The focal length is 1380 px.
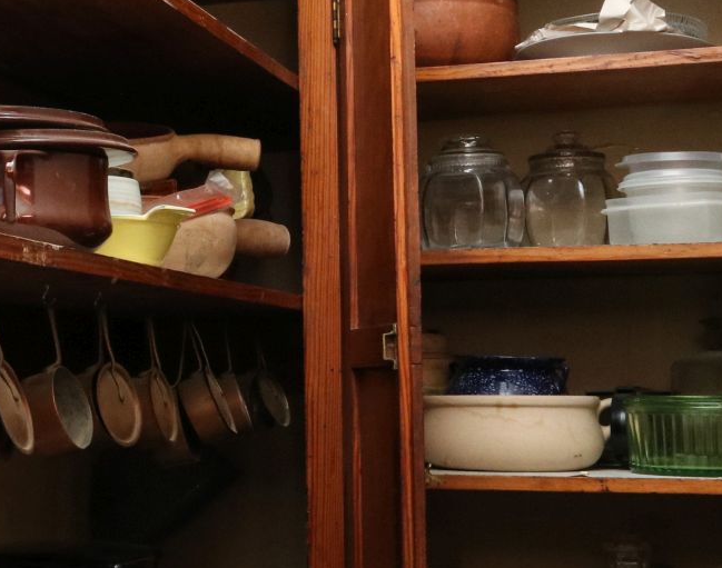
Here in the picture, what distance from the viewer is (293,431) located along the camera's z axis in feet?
8.10

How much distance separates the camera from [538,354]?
2.37m

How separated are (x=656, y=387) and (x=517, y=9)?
2.20ft

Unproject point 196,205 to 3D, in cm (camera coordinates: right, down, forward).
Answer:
(-23, -11, 188)

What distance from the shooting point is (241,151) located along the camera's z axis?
2049 millimetres

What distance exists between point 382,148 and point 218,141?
26cm

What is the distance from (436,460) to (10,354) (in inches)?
25.5

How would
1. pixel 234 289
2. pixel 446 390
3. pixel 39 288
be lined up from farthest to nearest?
pixel 446 390 → pixel 234 289 → pixel 39 288

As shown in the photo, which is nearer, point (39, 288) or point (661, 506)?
point (39, 288)

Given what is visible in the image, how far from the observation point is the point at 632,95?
224cm

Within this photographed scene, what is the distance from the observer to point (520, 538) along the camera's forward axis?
237 centimetres

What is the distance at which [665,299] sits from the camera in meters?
2.34

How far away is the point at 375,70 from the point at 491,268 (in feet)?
1.30

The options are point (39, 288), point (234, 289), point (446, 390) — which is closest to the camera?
point (39, 288)

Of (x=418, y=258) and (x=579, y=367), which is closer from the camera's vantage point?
(x=418, y=258)

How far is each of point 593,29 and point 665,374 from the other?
60cm

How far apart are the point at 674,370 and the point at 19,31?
1.14 m

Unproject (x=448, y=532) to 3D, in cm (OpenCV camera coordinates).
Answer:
(15, 43, 239)

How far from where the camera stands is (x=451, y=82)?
2.11 meters

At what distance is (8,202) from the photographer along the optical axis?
138 cm

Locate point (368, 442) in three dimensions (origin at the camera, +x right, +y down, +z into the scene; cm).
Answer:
(1, 23, 197)

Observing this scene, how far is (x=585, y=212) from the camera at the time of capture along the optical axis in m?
2.16

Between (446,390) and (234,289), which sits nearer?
(234,289)
